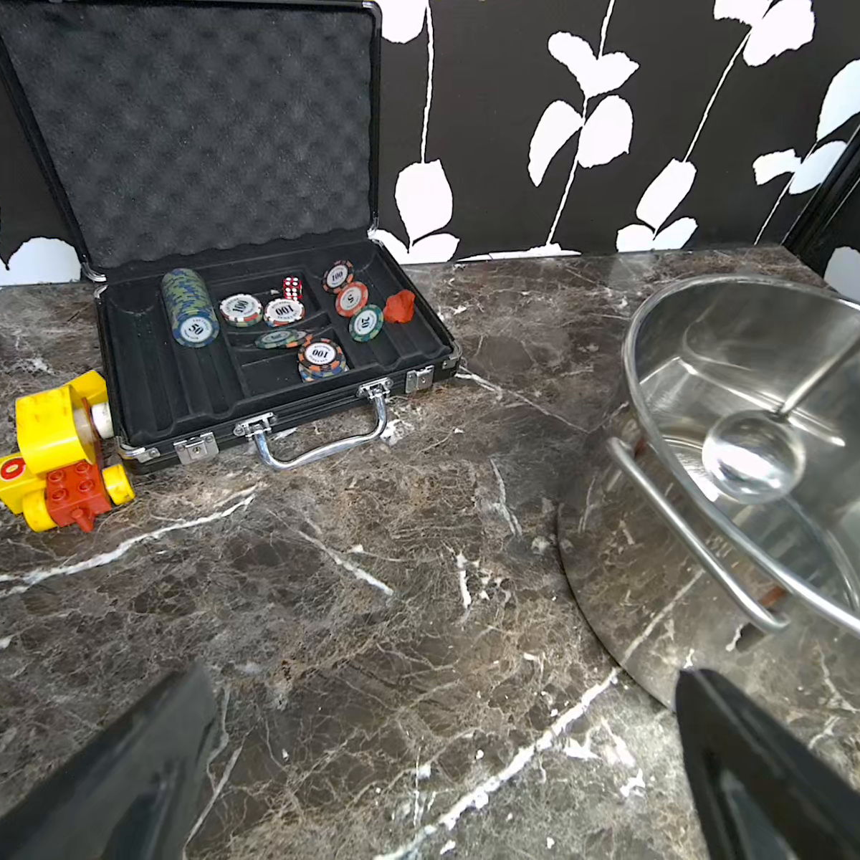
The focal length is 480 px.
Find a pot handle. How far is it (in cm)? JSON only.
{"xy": [770, 622], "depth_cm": 21.2}
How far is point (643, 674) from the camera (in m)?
0.310
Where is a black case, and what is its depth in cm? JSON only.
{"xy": [197, 112], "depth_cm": 41.8}
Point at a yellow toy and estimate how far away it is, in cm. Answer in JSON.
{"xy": [54, 485], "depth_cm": 33.2}
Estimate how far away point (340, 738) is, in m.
0.286
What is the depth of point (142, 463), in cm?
35.9
